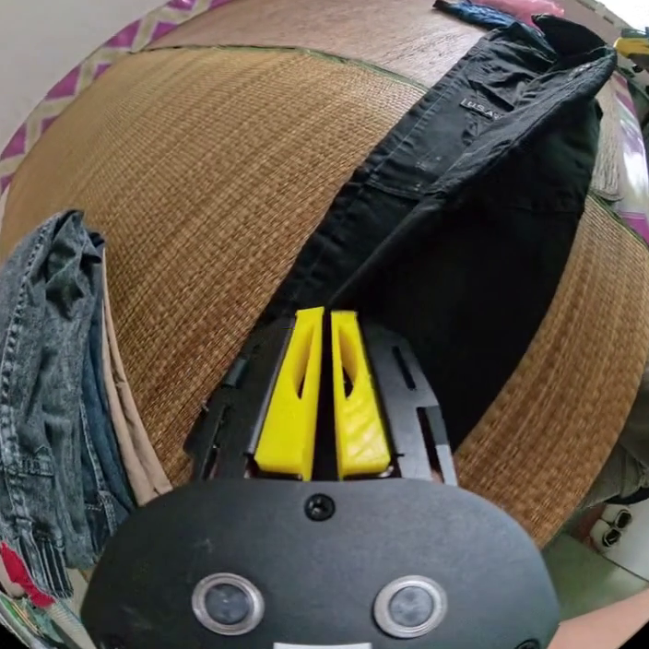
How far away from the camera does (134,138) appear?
0.31m

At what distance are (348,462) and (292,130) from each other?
314 millimetres

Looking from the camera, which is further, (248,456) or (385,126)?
(385,126)

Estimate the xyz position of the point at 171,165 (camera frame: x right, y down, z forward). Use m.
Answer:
(-0.202, -0.203, 0.266)

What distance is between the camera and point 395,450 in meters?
0.06

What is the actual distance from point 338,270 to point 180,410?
0.18 meters

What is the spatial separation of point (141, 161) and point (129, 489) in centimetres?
41.3

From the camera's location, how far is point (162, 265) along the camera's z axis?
23.1cm

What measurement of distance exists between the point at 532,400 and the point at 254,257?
25.8 centimetres

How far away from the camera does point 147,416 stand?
0.673ft

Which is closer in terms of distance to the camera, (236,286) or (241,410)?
(241,410)

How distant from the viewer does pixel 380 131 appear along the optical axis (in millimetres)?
230

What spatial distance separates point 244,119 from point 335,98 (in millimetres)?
119

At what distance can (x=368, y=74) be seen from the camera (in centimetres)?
26.0

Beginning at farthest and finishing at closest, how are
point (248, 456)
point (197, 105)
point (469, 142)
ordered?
point (197, 105), point (469, 142), point (248, 456)

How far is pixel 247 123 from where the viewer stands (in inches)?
10.17

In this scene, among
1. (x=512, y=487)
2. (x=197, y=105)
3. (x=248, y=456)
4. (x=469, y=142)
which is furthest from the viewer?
(x=197, y=105)

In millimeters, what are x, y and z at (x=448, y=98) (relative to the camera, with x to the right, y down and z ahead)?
(160, -287, 231)

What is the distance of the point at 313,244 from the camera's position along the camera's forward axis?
20.8 centimetres

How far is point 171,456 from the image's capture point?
7.69 inches

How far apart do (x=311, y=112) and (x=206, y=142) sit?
138 millimetres

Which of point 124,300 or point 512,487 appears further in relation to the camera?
point 124,300

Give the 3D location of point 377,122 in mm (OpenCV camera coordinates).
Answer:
(59, -224, 233)
